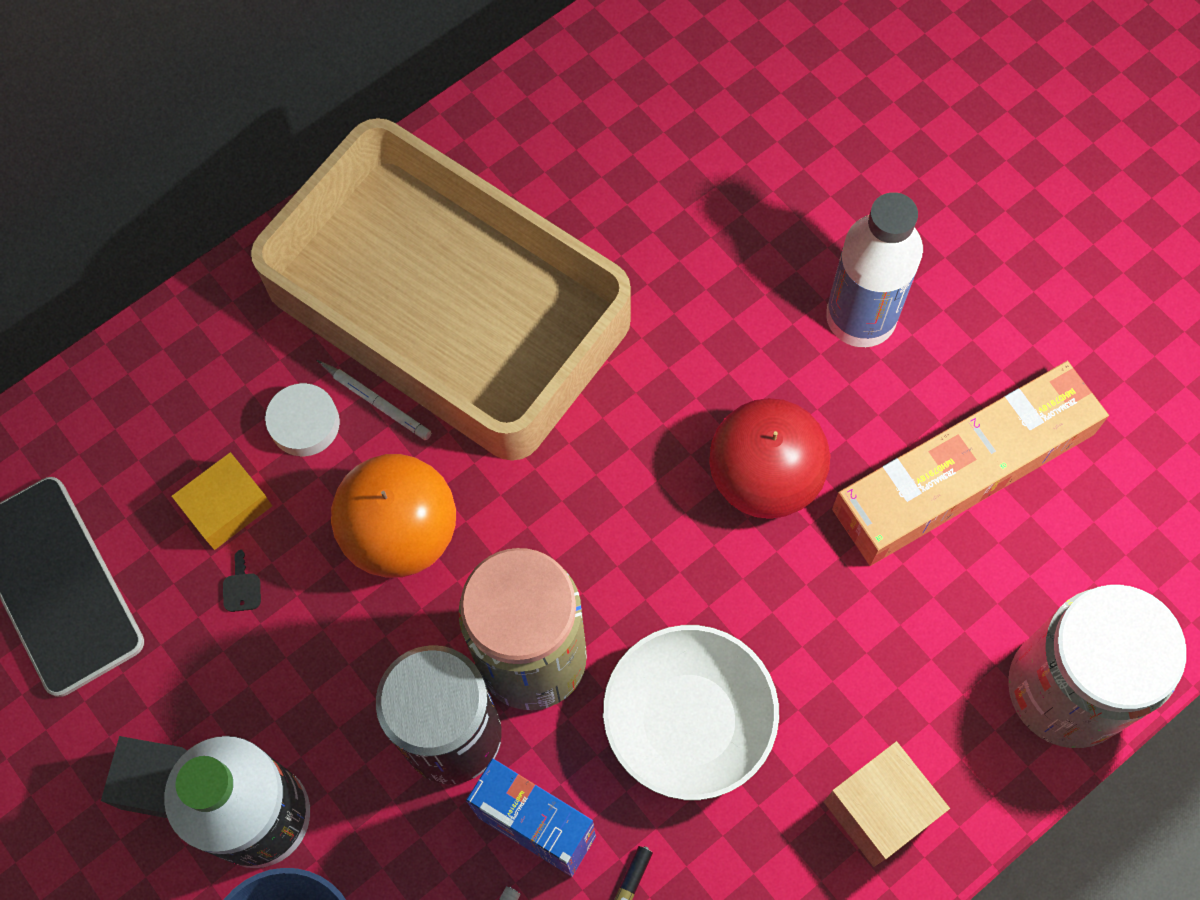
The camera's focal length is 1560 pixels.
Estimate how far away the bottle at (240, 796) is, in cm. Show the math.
Actual size ≈ 6.5 cm
Edges: (212, 854), (263, 751)
Apparent size = √((263 − 212)² + (854 − 751)²) = 115 px
Depth = focal length × actual size / apparent size = 1560 × 6.5 / 115 = 88.2 cm
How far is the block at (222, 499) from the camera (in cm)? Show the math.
Actual size ≈ 4.9 cm
Edges: (193, 522), (251, 478)
Apparent size = √((251 − 193)² + (522 − 478)²) = 73 px
Depth = focal length × actual size / apparent size = 1560 × 4.9 / 73 = 104.7 cm
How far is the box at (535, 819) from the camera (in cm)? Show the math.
Actual size ≈ 7.8 cm
Edges: (477, 783), (586, 851)
Apparent size = √((586 − 477)² + (851 − 783)²) = 128 px
Depth = focal length × actual size / apparent size = 1560 × 7.8 / 128 = 95.1 cm
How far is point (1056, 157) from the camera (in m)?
1.18
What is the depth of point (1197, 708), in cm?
185.5
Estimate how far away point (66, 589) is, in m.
1.07
